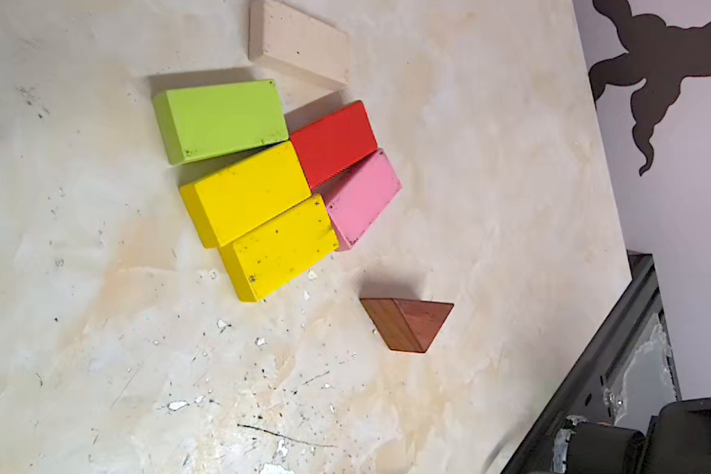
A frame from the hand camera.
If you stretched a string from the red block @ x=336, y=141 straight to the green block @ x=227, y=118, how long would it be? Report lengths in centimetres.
Around 6.8 cm.
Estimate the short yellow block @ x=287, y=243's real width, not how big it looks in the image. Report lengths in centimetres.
Around 3.0 cm.
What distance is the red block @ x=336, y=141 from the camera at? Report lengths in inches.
Around 12.0 in.
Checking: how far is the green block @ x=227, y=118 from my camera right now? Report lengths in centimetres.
Around 25.6 cm.
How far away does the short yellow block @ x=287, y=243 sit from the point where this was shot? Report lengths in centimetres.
Around 27.6 cm.
